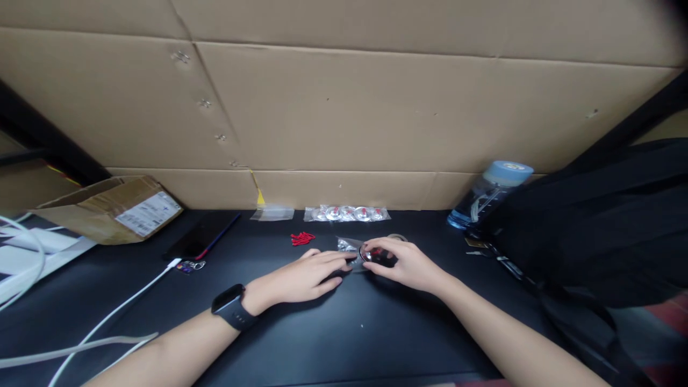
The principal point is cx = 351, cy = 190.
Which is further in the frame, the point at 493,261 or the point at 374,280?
the point at 493,261

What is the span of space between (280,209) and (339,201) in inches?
7.13

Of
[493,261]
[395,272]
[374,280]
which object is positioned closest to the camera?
[395,272]

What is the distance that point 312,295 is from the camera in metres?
0.27

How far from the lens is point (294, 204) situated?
0.50 metres

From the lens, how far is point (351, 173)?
1.413 feet

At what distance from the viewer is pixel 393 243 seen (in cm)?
29.7

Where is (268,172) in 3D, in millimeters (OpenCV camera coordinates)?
(-204, -59, 412)

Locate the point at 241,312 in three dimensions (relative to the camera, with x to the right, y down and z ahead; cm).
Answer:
(-14.6, 21.2, 22.3)

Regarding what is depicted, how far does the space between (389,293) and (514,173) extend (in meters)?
0.40

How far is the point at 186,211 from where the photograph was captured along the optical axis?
1.590 ft

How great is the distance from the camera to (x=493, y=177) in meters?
0.36

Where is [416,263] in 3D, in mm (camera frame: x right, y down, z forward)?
(102, 149, 264)

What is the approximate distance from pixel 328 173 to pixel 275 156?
0.430ft

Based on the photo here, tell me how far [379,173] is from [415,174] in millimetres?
98

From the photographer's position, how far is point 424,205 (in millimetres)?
530

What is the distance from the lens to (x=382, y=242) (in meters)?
0.31

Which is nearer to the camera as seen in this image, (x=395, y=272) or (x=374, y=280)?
(x=395, y=272)

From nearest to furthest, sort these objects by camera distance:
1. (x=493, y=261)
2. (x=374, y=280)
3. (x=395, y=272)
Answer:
(x=395, y=272) < (x=374, y=280) < (x=493, y=261)

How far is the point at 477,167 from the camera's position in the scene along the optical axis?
43.8 cm

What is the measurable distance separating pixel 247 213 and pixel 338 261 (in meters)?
0.33

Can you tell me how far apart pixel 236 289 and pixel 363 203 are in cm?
36.0
